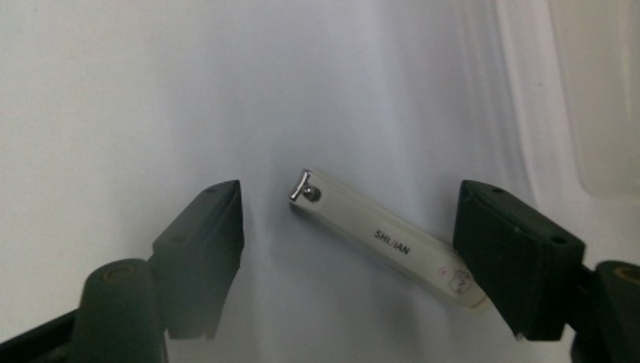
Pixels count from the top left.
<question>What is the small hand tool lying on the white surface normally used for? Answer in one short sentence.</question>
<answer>It is used for trimming fingernails and toenails.</answer>
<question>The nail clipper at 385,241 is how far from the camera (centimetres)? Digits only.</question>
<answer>10</answer>
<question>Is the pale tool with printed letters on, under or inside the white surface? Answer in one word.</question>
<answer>On</answer>
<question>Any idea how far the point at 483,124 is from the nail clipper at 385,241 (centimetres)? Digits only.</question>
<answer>5</answer>
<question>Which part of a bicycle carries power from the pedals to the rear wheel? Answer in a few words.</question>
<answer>The chain</answer>
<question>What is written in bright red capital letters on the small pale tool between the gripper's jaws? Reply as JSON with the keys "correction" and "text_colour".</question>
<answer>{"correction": "The lettering is not bright red; it is dark.", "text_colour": "black"}</answer>
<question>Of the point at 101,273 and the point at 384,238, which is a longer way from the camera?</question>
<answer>point at 384,238</answer>
